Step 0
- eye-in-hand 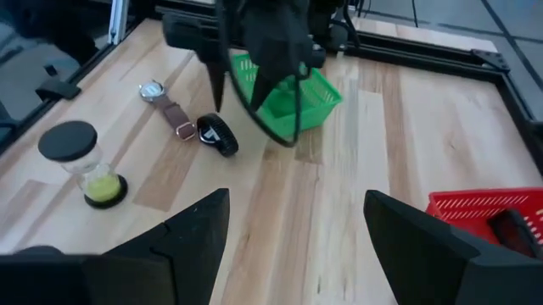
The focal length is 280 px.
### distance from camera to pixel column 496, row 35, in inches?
104.5 inches

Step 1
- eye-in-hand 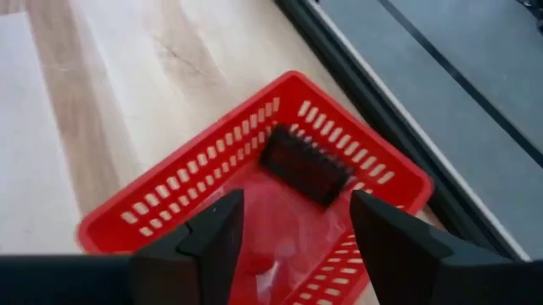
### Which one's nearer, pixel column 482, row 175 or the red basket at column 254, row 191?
the red basket at column 254, row 191

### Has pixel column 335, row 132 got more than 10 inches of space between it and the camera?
no

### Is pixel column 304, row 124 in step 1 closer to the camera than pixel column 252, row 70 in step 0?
yes

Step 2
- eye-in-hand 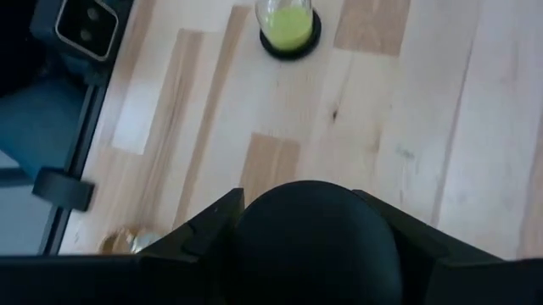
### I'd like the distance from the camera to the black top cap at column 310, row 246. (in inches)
2.8 inches

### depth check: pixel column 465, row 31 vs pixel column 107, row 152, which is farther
pixel column 107, row 152

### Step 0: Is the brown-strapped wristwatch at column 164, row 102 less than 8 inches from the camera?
no

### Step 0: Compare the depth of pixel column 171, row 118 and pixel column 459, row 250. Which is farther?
pixel column 171, row 118

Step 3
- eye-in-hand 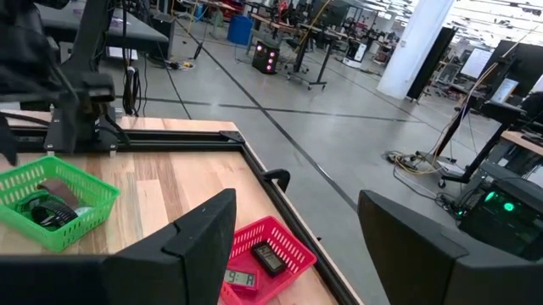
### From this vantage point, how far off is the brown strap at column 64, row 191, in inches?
17.6 inches

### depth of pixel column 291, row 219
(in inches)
22.5 inches

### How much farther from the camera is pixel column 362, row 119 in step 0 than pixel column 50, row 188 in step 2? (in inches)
8.3 inches

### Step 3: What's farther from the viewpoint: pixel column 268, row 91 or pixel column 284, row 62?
pixel column 284, row 62

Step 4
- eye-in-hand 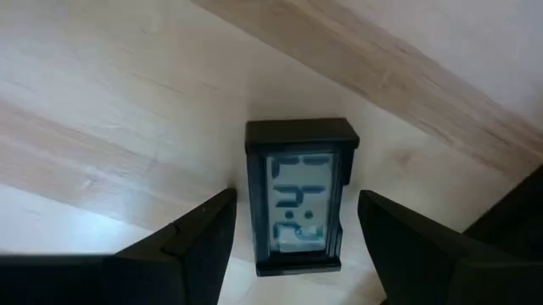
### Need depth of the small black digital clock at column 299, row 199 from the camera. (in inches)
3.9 inches

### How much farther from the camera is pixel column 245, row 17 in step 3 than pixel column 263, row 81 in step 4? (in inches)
225.3 inches

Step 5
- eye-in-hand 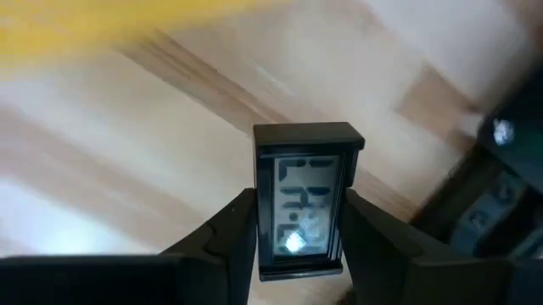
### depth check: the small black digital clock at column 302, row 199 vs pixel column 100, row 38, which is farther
pixel column 100, row 38

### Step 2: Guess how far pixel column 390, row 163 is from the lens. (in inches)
7.2 inches

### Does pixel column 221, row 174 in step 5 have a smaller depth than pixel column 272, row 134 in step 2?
yes

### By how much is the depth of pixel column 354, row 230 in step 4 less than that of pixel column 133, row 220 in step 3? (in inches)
13.7 inches

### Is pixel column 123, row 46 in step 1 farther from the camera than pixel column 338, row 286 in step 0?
no

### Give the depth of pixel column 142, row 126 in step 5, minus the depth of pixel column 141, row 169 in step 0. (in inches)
-8.3 inches

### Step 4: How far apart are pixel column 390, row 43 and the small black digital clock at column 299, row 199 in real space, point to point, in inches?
2.3 inches

